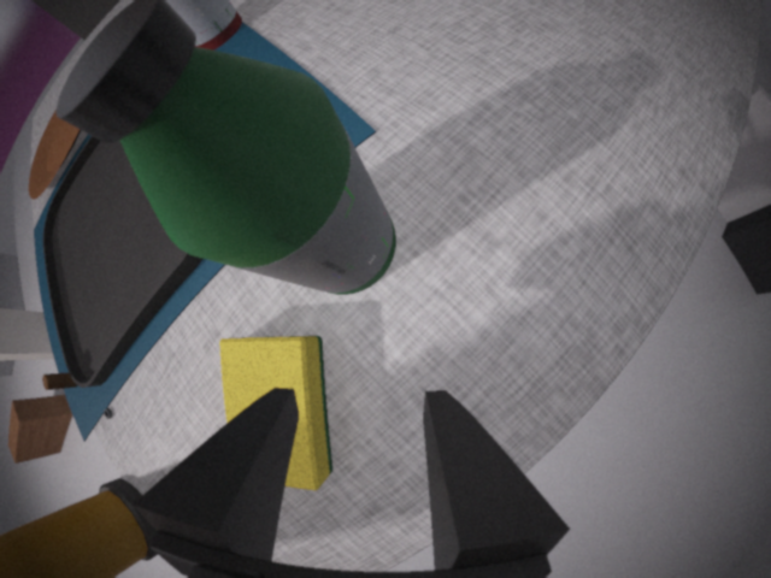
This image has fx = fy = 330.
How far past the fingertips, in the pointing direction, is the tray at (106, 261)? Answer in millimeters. 131 millimeters
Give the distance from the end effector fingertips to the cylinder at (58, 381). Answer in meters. 0.342 meters
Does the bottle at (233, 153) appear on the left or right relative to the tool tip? Left
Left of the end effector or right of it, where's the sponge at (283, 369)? Left
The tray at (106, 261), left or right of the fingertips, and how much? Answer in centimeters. 25.6 centimeters left
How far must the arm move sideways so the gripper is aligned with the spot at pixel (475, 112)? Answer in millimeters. 68 millimeters right
